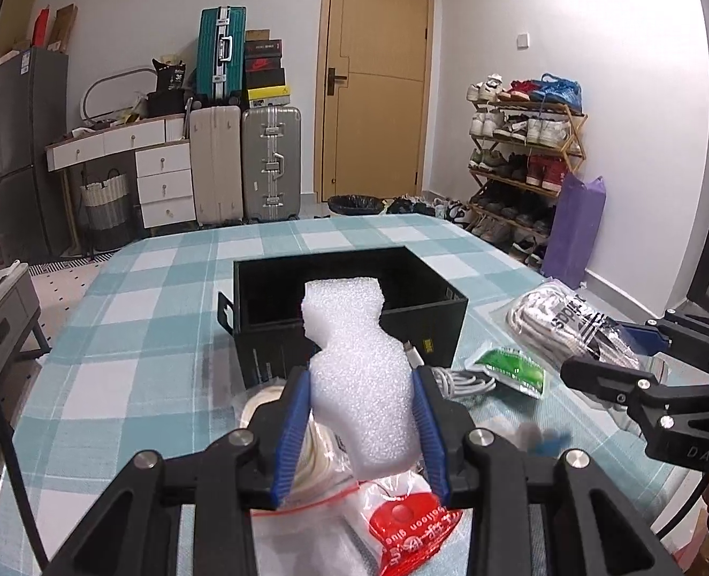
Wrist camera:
**Question:** Say which is more distant from the camera: pixel (83, 223) or pixel (155, 419).
**Answer:** pixel (83, 223)

**Question:** depth of pixel (156, 369)
**Answer:** 26.4 cm

**Question:** Range to pixel (445, 487)?
**Answer:** 6.4 cm

**Question:** Compared with pixel (348, 207), is pixel (328, 241) farther from the camera? Return a boolean.
**Answer:** false

